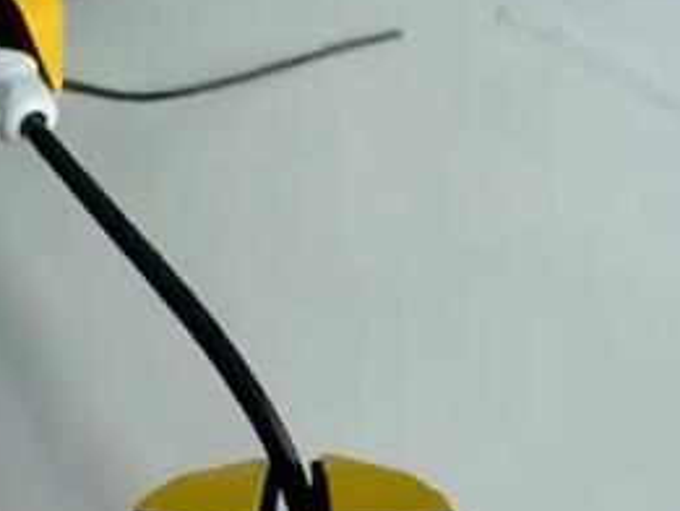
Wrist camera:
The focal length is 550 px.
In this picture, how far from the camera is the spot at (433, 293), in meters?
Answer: ~0.289 meters
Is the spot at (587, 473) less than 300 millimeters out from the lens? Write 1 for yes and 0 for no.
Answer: 1
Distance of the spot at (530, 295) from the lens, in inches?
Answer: ~11.3 inches
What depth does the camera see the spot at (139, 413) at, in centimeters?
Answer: ~23.7 centimeters
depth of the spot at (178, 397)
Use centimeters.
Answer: ~24.4 centimeters
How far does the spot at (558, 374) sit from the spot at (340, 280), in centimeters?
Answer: ~12.4 centimeters
